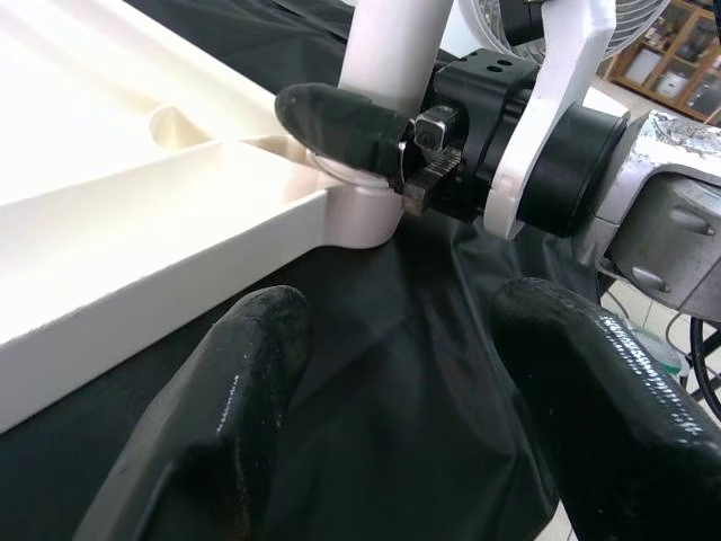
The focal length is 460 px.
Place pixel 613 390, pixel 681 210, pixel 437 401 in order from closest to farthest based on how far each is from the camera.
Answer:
1. pixel 613 390
2. pixel 681 210
3. pixel 437 401

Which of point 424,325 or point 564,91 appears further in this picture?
point 424,325

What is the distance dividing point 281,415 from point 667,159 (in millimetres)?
124

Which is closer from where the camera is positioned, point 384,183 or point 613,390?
point 613,390

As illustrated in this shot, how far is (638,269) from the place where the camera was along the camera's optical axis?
0.14m

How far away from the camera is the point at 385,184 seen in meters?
0.18

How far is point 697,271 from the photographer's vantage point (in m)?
0.13

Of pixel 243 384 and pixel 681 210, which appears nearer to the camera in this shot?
pixel 243 384

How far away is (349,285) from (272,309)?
0.12 meters

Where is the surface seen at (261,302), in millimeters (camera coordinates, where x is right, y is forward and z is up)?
(-19, 86, -6)

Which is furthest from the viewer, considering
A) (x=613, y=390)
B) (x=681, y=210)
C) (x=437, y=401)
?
(x=437, y=401)

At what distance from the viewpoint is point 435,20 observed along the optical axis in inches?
6.11

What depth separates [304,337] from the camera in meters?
0.10

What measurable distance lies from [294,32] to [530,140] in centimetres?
31.9

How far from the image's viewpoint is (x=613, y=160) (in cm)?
14.0

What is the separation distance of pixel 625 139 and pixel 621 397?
10.7 centimetres

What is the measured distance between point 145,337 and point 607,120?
160mm

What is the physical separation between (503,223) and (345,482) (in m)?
0.10

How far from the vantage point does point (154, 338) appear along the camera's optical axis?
0.470ft

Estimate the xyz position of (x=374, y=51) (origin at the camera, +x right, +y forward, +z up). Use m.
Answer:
(0.003, 0.162, 0.077)

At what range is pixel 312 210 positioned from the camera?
0.18 meters

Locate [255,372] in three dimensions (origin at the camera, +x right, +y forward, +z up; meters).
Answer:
(-0.016, 0.066, -0.015)

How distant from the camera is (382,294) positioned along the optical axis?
8.02 inches
